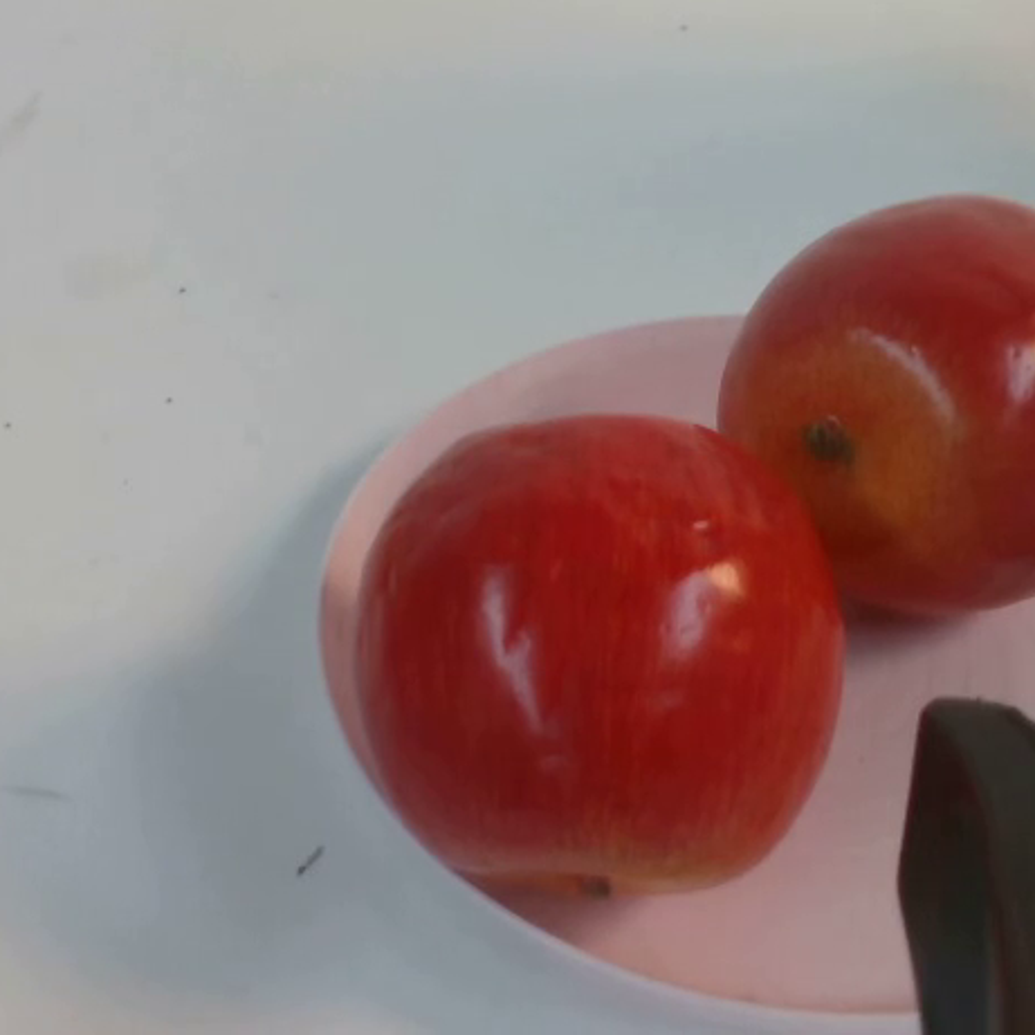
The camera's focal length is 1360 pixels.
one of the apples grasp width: 75 mm
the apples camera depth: 191 mm
